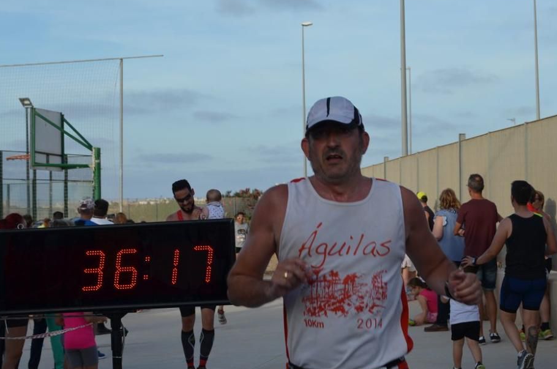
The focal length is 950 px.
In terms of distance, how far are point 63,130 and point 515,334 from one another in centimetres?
1959

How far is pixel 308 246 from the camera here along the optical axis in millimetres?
3765

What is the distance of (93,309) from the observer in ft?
21.1

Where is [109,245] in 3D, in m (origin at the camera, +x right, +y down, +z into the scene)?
(-1.15, 0.42, 6.45)

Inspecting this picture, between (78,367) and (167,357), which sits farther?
(167,357)

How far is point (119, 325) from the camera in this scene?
6396 mm

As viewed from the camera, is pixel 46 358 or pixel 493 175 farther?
pixel 493 175

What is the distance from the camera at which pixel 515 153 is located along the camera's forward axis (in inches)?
607

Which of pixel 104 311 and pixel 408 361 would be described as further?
pixel 408 361

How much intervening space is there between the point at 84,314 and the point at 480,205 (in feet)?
22.0

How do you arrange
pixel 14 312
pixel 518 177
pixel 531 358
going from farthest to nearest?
pixel 518 177 > pixel 531 358 > pixel 14 312

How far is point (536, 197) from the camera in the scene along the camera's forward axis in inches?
497

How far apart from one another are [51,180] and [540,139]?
19233 millimetres

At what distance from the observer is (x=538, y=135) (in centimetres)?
1415

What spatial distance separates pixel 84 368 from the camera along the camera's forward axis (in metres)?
7.81

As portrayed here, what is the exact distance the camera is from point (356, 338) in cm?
374

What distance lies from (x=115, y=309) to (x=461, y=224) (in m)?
7.02

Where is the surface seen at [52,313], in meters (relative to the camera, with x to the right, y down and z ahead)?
(-1.54, 0.88, 6.44)

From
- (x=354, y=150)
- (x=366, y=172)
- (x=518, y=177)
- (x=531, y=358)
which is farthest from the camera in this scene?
(x=366, y=172)

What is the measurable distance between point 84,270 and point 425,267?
3.05 meters

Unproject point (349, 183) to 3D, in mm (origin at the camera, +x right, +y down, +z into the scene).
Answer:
(287, -5, 3855)

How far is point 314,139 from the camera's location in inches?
153

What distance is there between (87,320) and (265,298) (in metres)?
4.38
